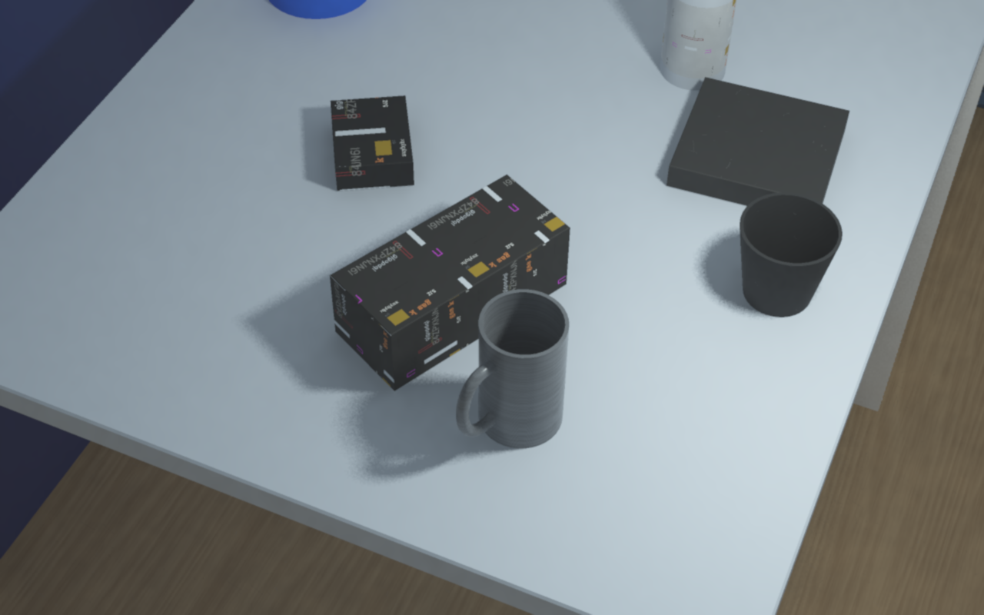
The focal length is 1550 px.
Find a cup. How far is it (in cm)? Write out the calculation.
Pixel: (789, 241)
Endpoints: (791, 193), (791, 316)
Apparent span = 316 - 193 = 123 px
True span ≈ 10.3 cm
Distance = focal length * true span / apparent span = 1550 * 10.3 / 123 = 129.8 cm
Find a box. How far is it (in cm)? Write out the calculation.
Pixel: (756, 144)
Endpoints: (683, 131), (833, 166)
Apparent span = sqrt((833 - 683)^2 + (166 - 131)^2) = 154 px
True span ≈ 13.9 cm
Distance = focal length * true span / apparent span = 1550 * 13.9 / 154 = 139.9 cm
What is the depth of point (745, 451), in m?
1.22
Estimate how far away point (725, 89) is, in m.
1.46
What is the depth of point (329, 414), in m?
1.24
